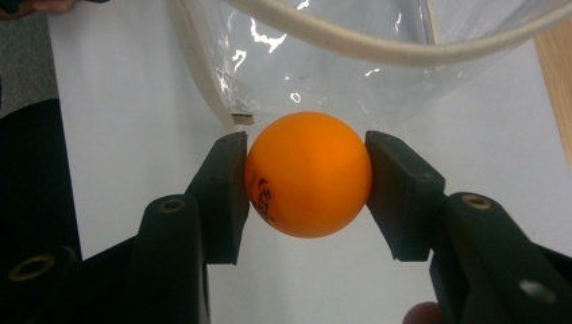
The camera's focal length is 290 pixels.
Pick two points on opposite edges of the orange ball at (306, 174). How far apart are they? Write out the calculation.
Physical size ≈ 3.9 cm
Edge pixels: (246, 174), (371, 174)
Size in pixels = 371 − 246 = 125 px
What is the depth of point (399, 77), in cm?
30.2
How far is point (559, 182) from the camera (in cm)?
29.4
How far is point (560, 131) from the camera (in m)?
0.306
